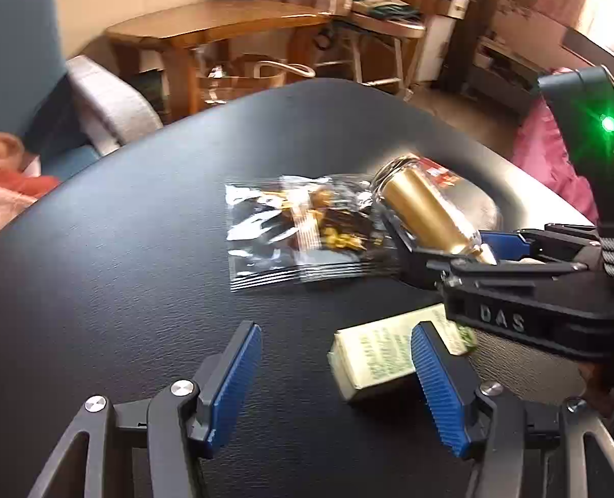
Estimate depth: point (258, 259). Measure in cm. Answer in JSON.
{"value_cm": 20}
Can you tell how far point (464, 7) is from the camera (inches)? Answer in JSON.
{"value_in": 48}
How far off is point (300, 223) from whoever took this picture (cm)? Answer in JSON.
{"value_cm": 21}
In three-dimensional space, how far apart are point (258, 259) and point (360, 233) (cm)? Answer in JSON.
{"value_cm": 7}
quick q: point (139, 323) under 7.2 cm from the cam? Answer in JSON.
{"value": false}
